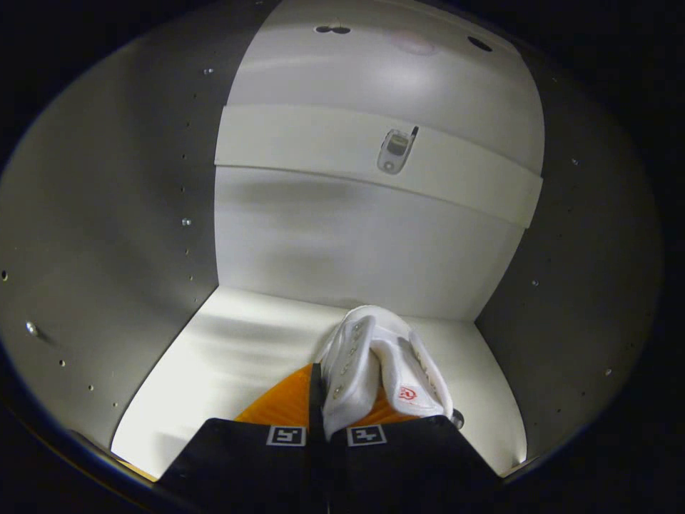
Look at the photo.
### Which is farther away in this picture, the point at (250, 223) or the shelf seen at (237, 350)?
point at (250, 223)

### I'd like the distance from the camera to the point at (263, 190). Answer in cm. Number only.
20.4

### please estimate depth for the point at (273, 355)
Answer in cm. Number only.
17.8

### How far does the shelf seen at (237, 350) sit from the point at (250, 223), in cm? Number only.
14.0

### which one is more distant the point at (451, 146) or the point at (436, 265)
point at (436, 265)

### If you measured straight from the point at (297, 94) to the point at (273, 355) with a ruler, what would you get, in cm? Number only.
26.9

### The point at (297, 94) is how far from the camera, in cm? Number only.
16.0

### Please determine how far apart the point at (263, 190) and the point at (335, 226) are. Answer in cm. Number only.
8.0

